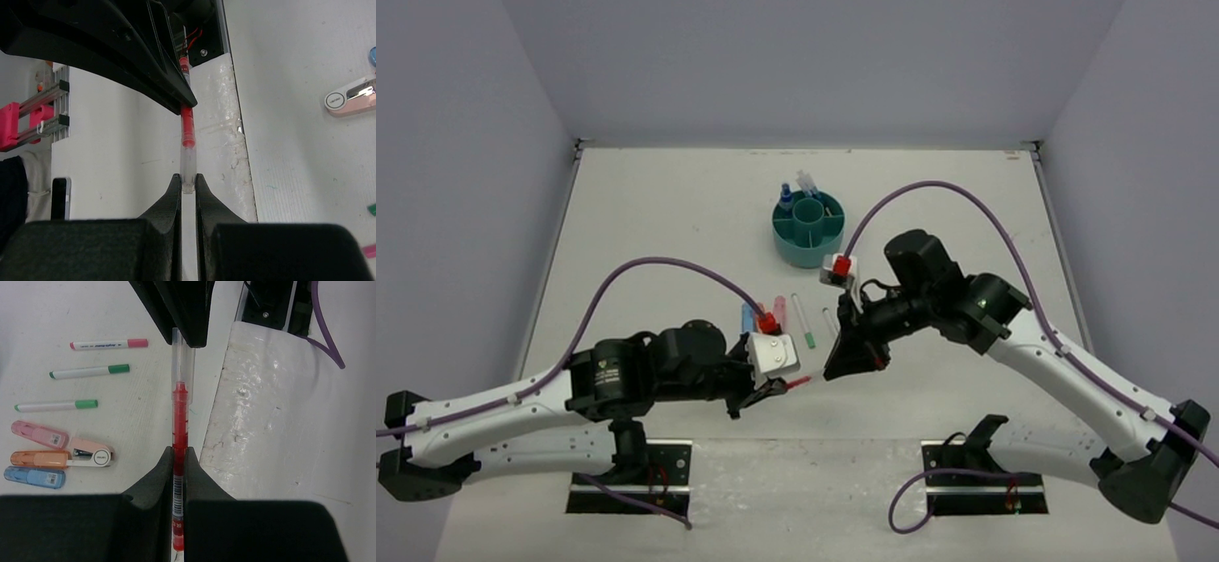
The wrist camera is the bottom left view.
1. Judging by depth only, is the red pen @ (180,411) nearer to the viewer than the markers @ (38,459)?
yep
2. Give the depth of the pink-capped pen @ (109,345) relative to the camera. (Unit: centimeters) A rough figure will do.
approx. 38 cm
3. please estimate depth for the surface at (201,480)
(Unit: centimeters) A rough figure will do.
approx. 9 cm
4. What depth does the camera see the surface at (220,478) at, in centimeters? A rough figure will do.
approx. 35 cm
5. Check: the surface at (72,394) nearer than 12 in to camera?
nope
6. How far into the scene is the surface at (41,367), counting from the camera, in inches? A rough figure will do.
approx. 15 in
